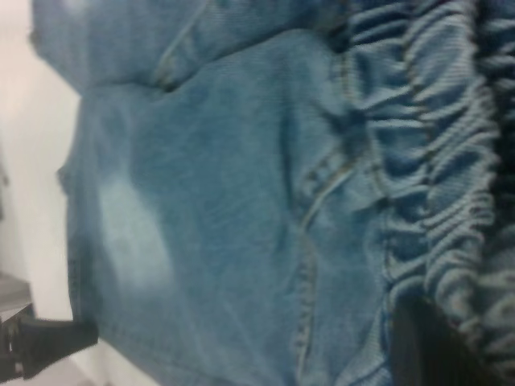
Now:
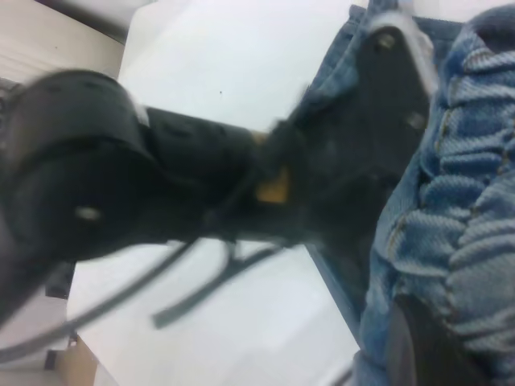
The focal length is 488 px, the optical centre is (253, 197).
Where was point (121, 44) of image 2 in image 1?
out of view
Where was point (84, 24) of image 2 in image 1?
out of view
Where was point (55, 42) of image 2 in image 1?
out of view
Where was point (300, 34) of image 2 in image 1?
out of view
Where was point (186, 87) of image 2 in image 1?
out of view
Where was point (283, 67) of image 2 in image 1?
out of view
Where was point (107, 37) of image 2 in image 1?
out of view
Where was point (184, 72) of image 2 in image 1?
out of view
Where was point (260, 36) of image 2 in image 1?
out of view
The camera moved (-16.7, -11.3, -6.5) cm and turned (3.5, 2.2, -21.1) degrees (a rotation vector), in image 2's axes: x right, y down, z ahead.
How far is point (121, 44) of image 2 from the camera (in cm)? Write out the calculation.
Match in image 1: out of view, so can't triangulate
Depth by eye ≈ 106.0 cm
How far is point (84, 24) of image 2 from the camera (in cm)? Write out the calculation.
Match in image 1: out of view, so can't triangulate
Depth by eye ≈ 102.1 cm
